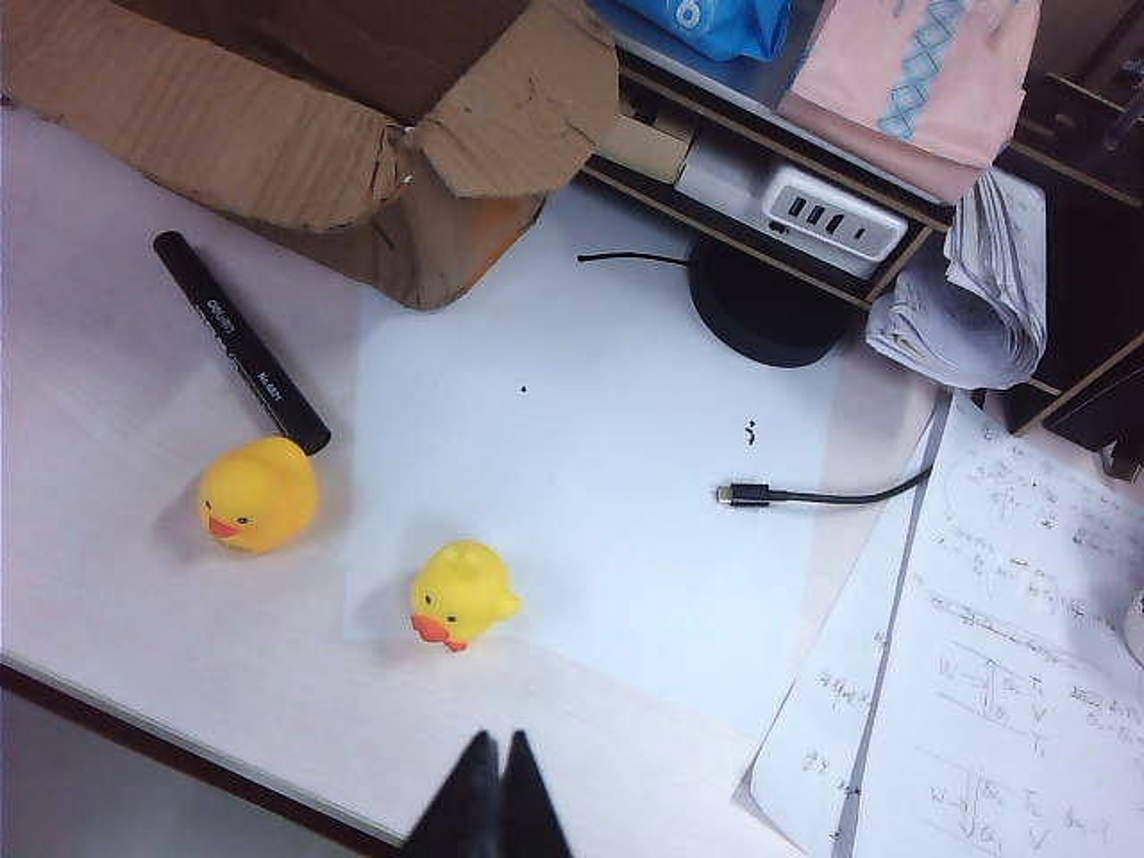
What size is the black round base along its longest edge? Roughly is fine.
around 9 cm

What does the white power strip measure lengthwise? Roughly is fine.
I'd guess 13 cm.

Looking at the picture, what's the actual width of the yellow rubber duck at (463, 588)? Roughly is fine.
About 4 cm, judging by the image.

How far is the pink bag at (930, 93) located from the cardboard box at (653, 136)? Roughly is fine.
The distance is about 14 cm.

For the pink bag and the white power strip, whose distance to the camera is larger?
My answer is the white power strip.

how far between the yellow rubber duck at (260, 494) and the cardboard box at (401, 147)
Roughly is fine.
Close to 14 cm.

